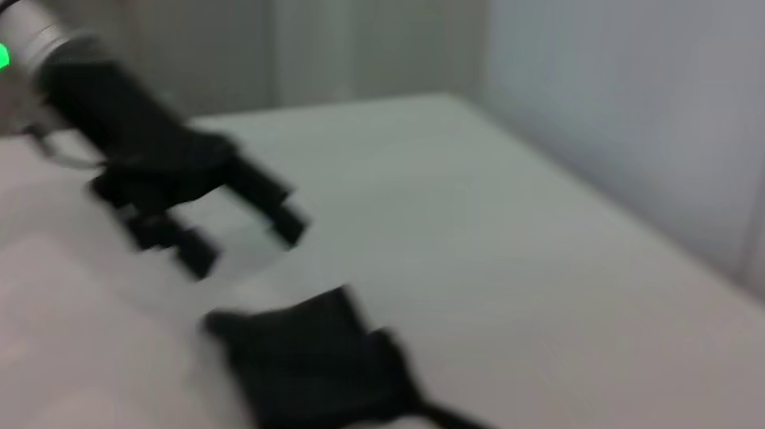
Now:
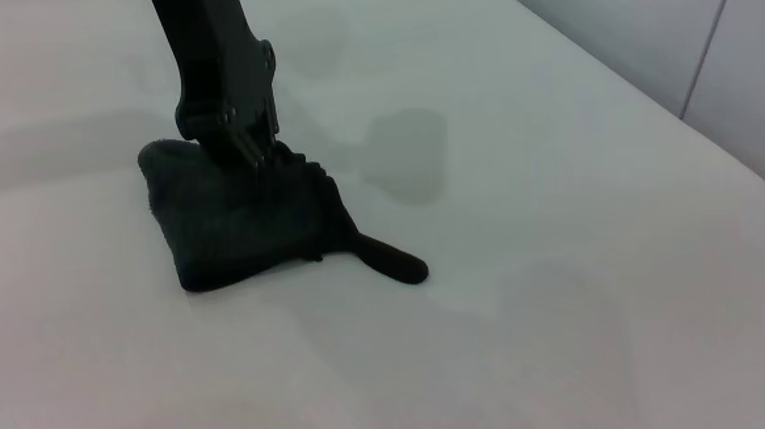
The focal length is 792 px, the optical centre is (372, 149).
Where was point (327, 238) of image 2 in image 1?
[400, 401]
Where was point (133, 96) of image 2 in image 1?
hidden
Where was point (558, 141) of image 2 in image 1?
[619, 305]
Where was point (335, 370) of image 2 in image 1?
out of view
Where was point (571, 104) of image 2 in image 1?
[628, 269]
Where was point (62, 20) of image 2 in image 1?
hidden
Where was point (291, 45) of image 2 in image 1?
[356, 211]
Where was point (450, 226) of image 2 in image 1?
[519, 389]
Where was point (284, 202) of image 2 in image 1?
[358, 363]
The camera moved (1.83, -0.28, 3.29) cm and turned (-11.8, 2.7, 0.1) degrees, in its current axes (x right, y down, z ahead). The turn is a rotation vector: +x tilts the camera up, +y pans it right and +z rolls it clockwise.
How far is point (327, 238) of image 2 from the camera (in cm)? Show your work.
Same point in image 1: (400, 401)
Lens distortion: small
Corrected for the turn = (400, 401) rotated by (11.8, -2.7, -0.1) degrees = (362, 230)
Shift in x = 362 − 327 = 35 px
Pixels from centre = 362 − 372 = -10 px
Depth = (focal length × move right − pixels from centre × move ahead) ÷ shift = (792 × 1.83 − (-10) × 3.29) ÷ 35 = (1449.36 − (-32.9)) ÷ 35 = 1482.26 ÷ 35 = 42.4 cm
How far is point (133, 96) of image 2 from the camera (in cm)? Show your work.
Same point in image 1: hidden, so can't triangulate
Depth by eye ≈ 53.0 cm
